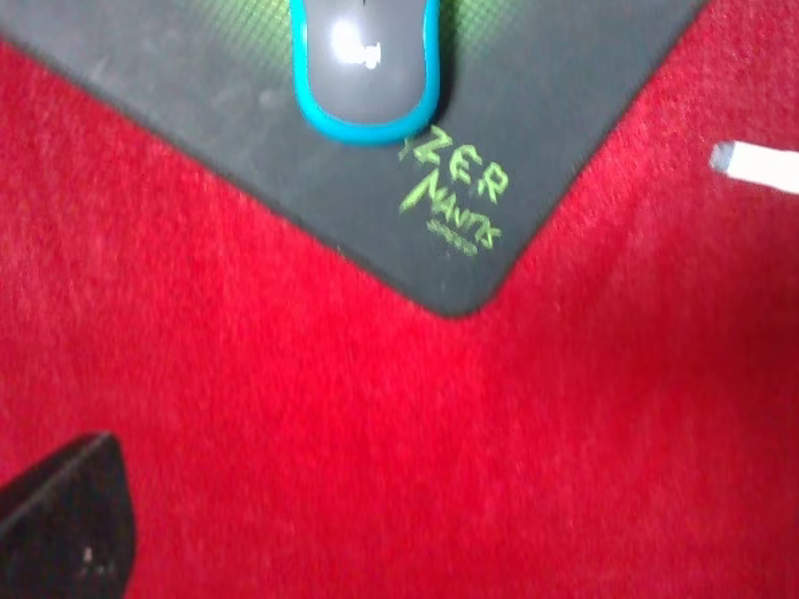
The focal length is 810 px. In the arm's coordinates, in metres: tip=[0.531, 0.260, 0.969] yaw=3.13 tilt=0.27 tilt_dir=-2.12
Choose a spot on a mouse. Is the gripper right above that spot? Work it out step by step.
Mouse: pixel (365, 10)
Spot straight below the gripper: (368, 263)
Error right in the picture ≈ -0.001 m
Error up in the picture ≈ 0.096 m
Picture right, in the arm's axes = (cos(yaw), sin(yaw)) = (cos(3.13), sin(3.13)) = (-1.000, 0.012)
Picture up, in the arm's axes = (-sin(yaw), cos(yaw)) = (-0.012, -1.000)
Move = error right × picture right + error up × picture up = -0.001 × (-1.000, 0.012) + 0.096 × (-0.012, -1.000) = (0.000, -0.096) m
Goal = tip + move = (0.531, 0.260) + (0.000, -0.096) = (0.531, 0.164) m
Distance to move = √(0.000² + (-0.096)²) = 0.096 m
Lined up (within 0.02 m)? 0.096 ≥ 0.02, so no
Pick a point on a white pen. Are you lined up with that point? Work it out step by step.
White pen: pixel (796, 173)
Spot straight below the gripper: (368, 263)
Error right in the picture ≈ 0.177 m
Error up in the picture ≈ 0.036 m
Picture right, in the arm's axes = (cos(yaw), sin(yaw)) = (cos(3.13), sin(3.13)) = (-1.000, 0.012)
Picture up, in the arm's axes = (-sin(yaw), cos(yaw)) = (-0.012, -1.000)
Move = error right × picture right + error up × picture up = 0.177 × (-1.000, 0.012) + 0.036 × (-0.012, -1.000) = (-0.177, -0.034) m
Goal = tip + move = (0.531, 0.260) + (-0.177, -0.034) = (0.354, 0.226) m
Distance to move = √((-0.177)² + (-0.034)²) = 0.180 m
Lined up (within 0.02 m)? 0.180 ≥ 0.02, so no
